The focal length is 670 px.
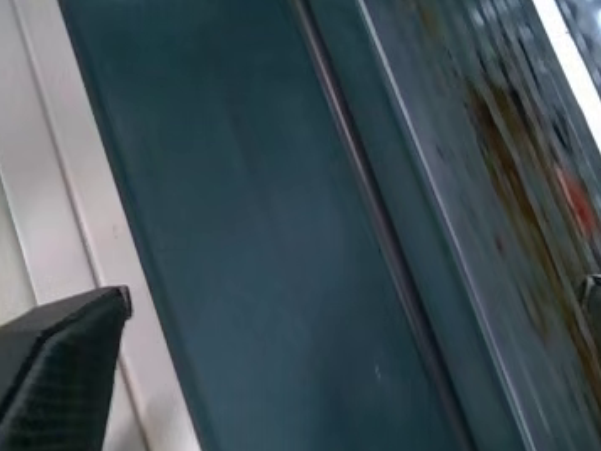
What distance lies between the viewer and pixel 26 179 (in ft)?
0.407

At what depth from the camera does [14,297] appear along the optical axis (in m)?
0.116

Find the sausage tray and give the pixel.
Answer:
(463, 148)

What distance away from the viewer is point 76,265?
122 millimetres

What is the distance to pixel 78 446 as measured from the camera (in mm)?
79
